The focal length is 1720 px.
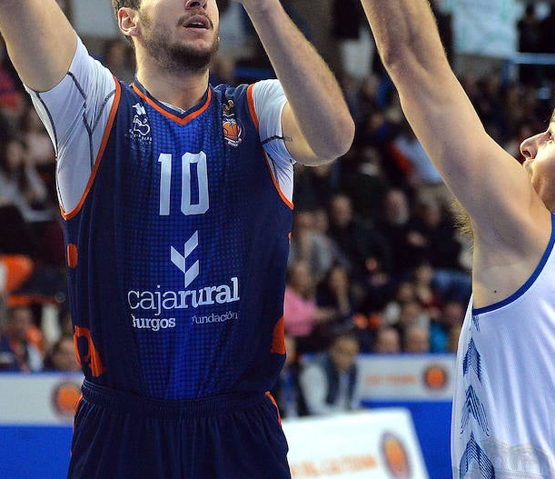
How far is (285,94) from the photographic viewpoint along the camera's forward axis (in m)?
3.72

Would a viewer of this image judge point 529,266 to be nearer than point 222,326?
Yes

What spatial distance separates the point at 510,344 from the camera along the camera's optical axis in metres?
3.07

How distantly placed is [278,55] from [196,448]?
89 cm

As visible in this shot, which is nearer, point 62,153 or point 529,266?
point 529,266

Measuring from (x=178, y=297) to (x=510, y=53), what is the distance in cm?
2130

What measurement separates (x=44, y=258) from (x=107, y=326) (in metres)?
11.0

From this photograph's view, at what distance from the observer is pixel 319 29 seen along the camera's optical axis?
21.8m

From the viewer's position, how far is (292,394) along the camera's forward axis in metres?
13.3

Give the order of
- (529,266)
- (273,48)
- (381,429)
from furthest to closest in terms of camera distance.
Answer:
(381,429)
(273,48)
(529,266)

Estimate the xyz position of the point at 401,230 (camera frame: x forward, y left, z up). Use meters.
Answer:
(17.68, -1.27, 0.09)

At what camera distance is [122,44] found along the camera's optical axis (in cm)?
1719

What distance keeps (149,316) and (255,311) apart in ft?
0.80

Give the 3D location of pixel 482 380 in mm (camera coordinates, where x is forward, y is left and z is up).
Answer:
(3111, -372, -255)

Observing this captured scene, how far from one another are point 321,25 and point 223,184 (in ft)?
59.6

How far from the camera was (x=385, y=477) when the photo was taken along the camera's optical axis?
1269cm

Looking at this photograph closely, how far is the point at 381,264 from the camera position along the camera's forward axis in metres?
17.1

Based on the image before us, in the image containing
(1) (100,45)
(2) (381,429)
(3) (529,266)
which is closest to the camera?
(3) (529,266)

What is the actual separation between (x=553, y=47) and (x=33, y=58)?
20944 millimetres

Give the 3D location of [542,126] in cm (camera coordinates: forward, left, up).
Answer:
(2100, -326, 138)

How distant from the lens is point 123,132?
391 cm

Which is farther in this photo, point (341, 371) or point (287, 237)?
point (341, 371)

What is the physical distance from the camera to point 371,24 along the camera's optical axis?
120 inches
